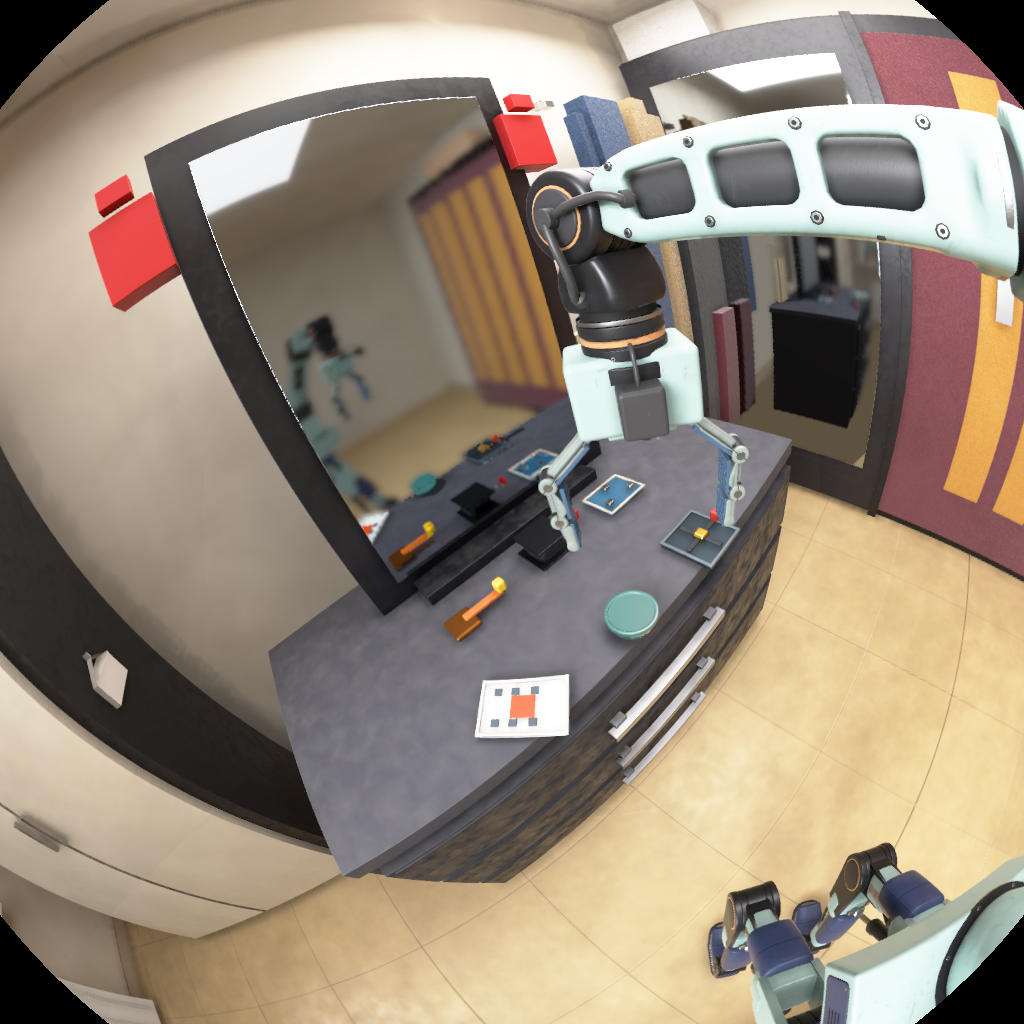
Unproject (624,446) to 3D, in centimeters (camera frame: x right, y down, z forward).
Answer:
(32.2, -18.7, 108.2)

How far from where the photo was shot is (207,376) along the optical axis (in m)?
0.773

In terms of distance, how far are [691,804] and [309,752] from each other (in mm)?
1075

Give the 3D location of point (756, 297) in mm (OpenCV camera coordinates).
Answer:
(1110, -974, 1356)

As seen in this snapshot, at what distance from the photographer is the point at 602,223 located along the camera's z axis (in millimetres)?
174

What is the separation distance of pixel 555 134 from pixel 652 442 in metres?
1.335

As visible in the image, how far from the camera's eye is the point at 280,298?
1.597 feet

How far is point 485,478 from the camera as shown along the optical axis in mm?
856

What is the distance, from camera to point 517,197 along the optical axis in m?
0.661

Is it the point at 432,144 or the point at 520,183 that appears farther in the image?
the point at 520,183

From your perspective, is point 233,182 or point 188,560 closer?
point 233,182

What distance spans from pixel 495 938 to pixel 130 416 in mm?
1799

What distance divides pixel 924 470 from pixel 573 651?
184.4 cm

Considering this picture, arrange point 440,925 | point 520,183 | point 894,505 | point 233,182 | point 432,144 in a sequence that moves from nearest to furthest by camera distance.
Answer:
point 233,182 → point 432,144 → point 520,183 → point 440,925 → point 894,505

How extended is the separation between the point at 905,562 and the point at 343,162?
2349 mm

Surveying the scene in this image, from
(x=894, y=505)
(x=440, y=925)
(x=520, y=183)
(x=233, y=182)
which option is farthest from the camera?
(x=894, y=505)

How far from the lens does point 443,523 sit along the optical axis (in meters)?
0.829

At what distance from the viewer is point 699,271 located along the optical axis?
4.229 feet

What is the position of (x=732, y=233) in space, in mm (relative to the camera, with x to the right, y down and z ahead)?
(98, -123, 124)

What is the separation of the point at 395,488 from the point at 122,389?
83.8 cm

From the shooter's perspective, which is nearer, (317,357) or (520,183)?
(317,357)

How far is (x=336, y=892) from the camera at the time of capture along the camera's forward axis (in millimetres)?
837

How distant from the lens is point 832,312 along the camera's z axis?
3.610ft
